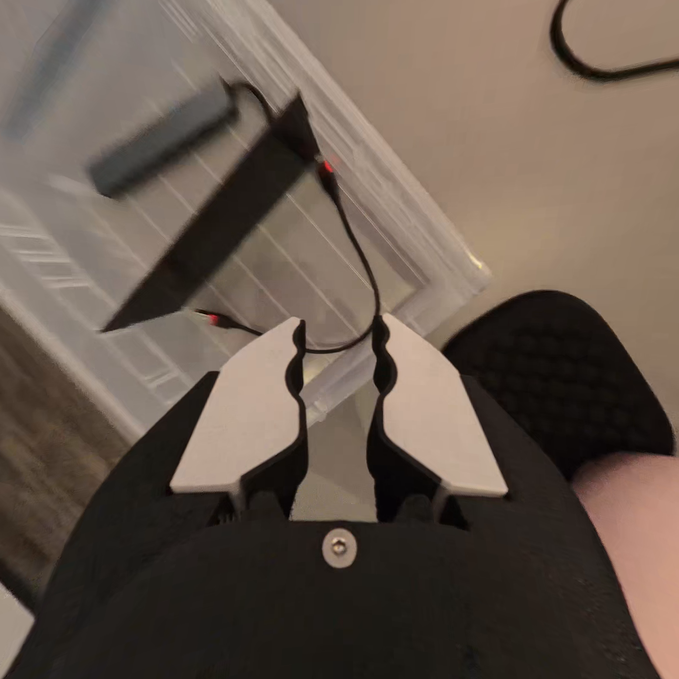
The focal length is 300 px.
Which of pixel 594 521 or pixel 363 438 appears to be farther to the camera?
pixel 363 438

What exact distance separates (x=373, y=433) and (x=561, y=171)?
9.46 inches

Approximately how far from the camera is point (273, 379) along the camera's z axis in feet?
0.30

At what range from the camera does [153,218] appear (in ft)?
0.85

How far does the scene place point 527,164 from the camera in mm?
208

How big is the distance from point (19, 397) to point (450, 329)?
1.88 m

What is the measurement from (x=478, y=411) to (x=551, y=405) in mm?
194

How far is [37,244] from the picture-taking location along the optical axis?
214 millimetres

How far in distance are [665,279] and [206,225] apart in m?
0.32

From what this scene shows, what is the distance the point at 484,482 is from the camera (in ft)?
0.21

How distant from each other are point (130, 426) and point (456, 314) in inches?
9.54

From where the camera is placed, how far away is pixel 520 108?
0.660ft

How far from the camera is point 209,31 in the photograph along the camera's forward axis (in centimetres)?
22.1

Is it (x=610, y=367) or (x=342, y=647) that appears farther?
(x=610, y=367)

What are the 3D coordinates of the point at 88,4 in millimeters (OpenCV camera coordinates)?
(-193, -258, 231)

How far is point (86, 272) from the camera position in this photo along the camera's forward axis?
0.23 metres

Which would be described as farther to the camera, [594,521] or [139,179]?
[139,179]

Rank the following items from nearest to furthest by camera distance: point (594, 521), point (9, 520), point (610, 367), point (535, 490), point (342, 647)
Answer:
point (342, 647)
point (535, 490)
point (594, 521)
point (610, 367)
point (9, 520)

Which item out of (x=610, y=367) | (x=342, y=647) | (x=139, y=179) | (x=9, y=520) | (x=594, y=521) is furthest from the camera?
(x=9, y=520)

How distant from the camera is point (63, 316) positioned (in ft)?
0.64

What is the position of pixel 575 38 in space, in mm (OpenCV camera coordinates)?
(150, -192, 188)

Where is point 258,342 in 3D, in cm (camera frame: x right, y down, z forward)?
(-2.9, 0.1, 10.7)

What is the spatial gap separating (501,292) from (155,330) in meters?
0.28
